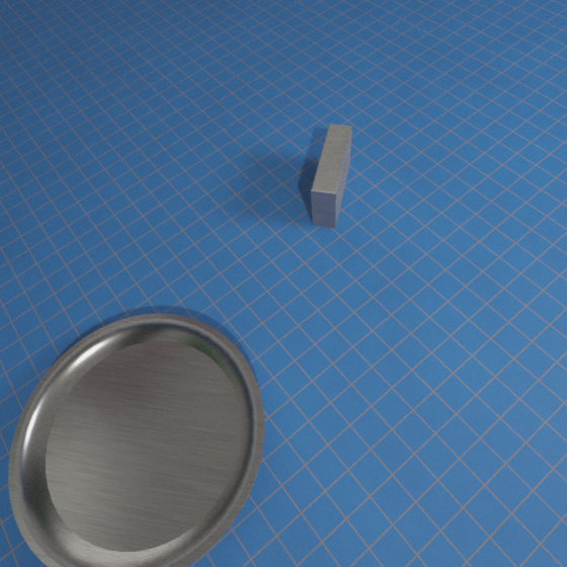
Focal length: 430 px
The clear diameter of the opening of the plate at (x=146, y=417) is 13.8 cm.
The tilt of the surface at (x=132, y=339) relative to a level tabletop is 26 degrees.
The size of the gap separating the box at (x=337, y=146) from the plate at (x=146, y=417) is 10.5 cm.
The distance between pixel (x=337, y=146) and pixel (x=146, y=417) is 21.4 cm.
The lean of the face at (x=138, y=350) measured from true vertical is 90 degrees.
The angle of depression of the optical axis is 61 degrees.
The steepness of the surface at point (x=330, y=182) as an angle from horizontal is 0 degrees.
